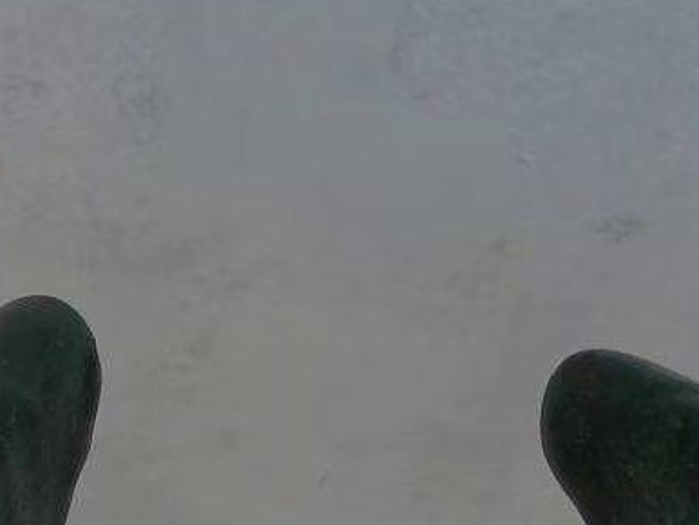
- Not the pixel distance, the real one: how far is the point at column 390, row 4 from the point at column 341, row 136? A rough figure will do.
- Roughly 0.08m
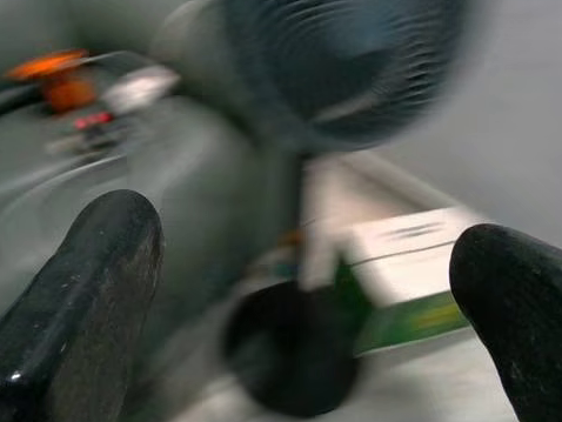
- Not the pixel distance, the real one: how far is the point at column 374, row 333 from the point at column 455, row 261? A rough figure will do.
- Roughly 0.84m
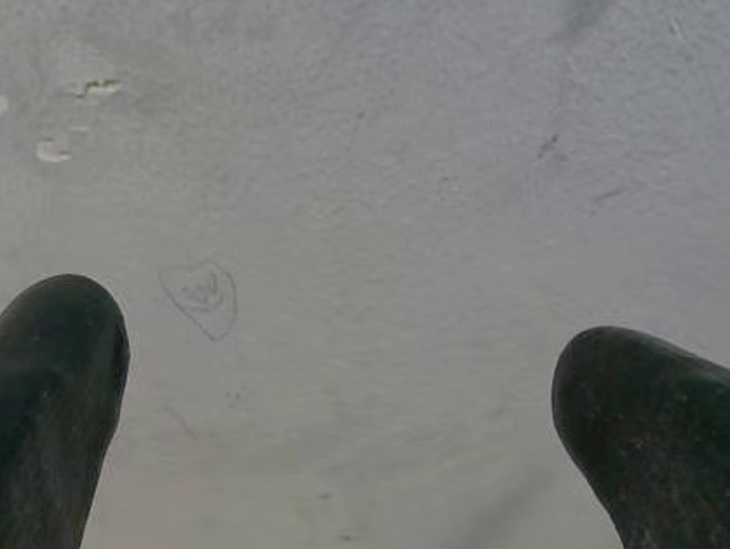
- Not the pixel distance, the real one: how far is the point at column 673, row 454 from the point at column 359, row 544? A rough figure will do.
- Roughly 0.35m
